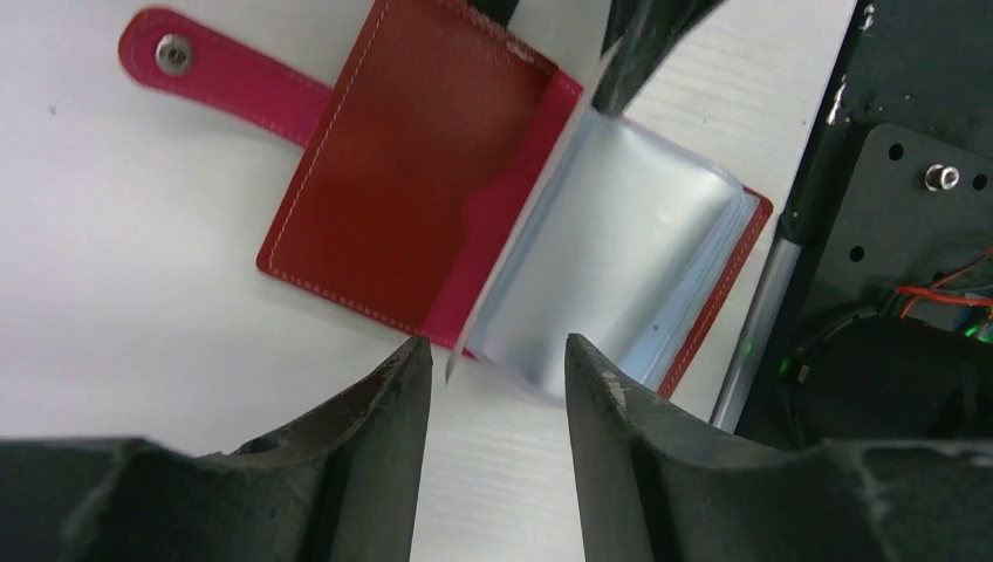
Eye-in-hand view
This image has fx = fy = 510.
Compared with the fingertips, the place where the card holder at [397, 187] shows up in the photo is higher.
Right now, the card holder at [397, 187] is 0.061 meters from the gripper tips.
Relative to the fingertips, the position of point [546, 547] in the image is lower.
